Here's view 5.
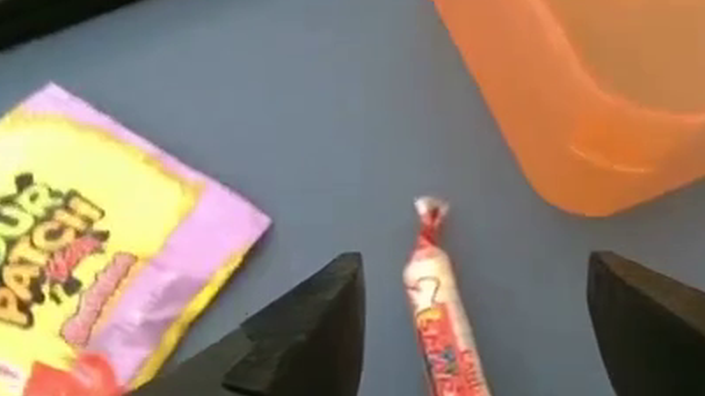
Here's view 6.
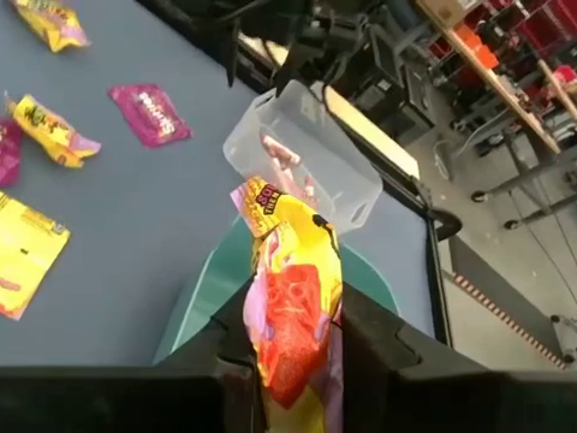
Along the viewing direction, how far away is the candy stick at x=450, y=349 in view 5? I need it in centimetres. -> 13.1 cm
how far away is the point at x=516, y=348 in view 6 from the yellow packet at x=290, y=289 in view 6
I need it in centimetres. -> 318.1 cm
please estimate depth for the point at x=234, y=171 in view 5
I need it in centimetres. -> 16.6 cm
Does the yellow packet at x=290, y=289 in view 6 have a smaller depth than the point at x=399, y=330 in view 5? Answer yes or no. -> yes
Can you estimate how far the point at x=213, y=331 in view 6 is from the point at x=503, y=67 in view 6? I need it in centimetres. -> 357.0 cm
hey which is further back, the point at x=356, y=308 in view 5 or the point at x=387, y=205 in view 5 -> the point at x=387, y=205 in view 5
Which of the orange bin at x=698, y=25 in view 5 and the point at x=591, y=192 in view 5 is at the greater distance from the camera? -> the orange bin at x=698, y=25 in view 5
